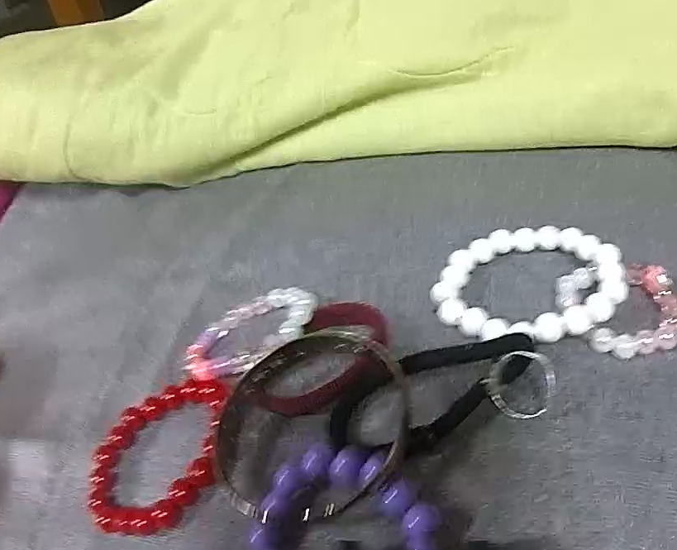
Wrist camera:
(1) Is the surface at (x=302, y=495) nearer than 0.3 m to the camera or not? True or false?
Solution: true
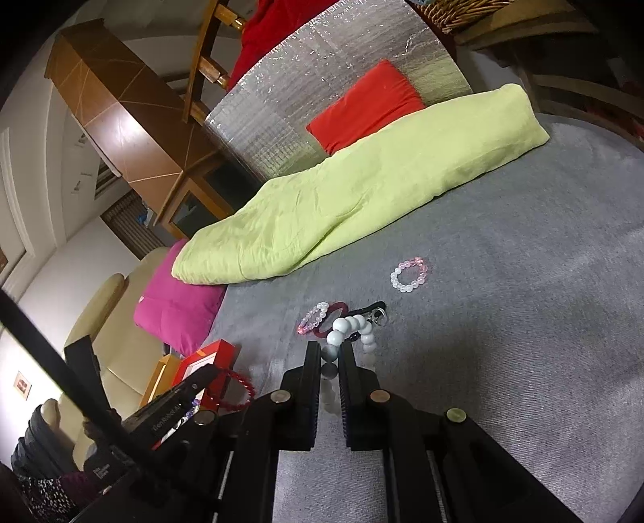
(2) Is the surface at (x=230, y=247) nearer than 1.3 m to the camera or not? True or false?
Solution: true
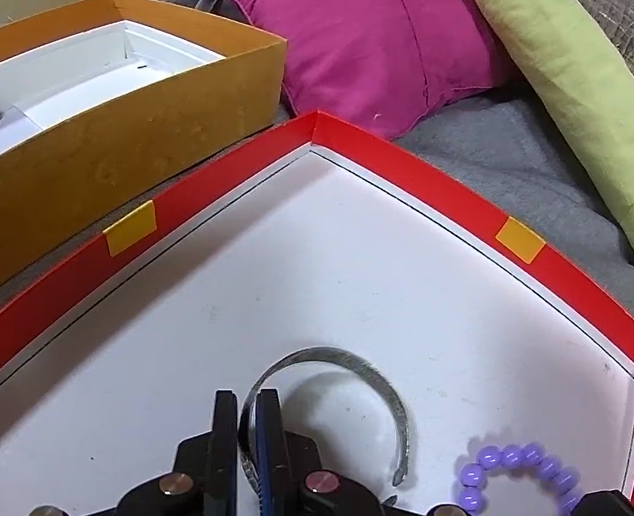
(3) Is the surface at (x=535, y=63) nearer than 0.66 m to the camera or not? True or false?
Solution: true
